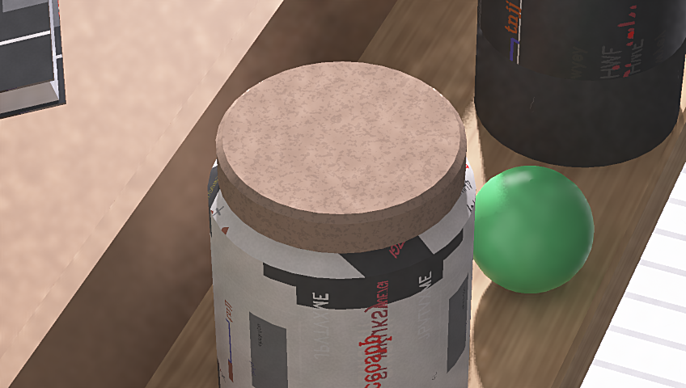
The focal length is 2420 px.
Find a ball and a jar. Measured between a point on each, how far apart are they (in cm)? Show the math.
Ball: pixel (531, 229), depth ~ 78.8 cm
Jar: pixel (342, 233), depth ~ 67.8 cm
Difference in the image plane ~ 6.2 cm
Depth difference = 78.8 - 67.8 = 11.0 cm
Straight-line distance = sqrt(difference in the image plane**2 + depth difference**2) = sqrt(6.2**2 + 11.0**2) = 12.6 cm
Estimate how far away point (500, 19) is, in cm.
84.3
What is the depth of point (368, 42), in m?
0.920
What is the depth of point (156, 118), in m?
0.884
